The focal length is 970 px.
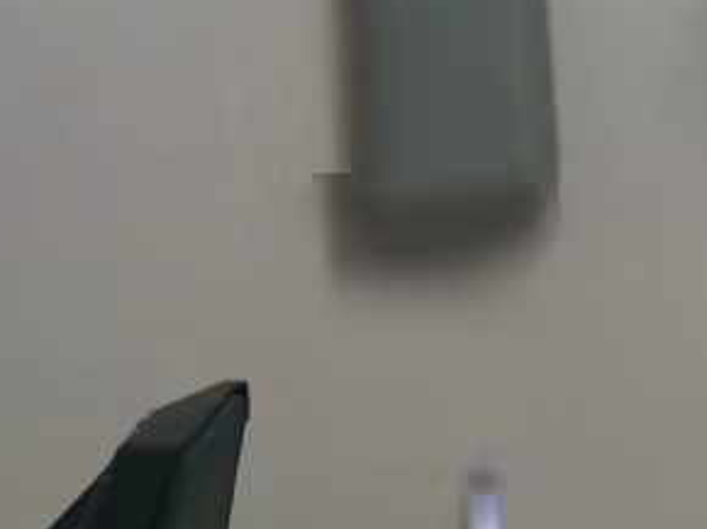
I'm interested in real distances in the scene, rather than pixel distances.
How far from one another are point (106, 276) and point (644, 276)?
0.177 metres

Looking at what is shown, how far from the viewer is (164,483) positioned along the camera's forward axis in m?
0.096

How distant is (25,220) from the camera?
339mm

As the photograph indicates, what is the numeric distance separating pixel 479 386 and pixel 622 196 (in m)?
0.077

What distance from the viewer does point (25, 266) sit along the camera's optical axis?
1.101 feet

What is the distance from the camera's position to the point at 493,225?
31.2 cm

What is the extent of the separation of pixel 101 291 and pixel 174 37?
0.295 feet

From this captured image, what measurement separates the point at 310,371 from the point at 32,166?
0.120 metres

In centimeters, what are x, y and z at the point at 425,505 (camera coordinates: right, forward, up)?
(2.3, 29.8, -7.6)

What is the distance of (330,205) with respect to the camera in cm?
32.0

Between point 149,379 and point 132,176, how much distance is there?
0.069 metres

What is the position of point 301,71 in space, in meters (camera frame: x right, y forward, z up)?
(-0.017, 0.331, 0.063)

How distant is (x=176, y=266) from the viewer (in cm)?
32.7

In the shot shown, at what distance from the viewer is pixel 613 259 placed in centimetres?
30.4

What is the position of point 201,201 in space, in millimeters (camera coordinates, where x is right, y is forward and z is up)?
(-50, 330, 20)

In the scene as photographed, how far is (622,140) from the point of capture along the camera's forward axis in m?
0.312

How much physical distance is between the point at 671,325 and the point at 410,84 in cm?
11.1

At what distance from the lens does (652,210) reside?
306 mm
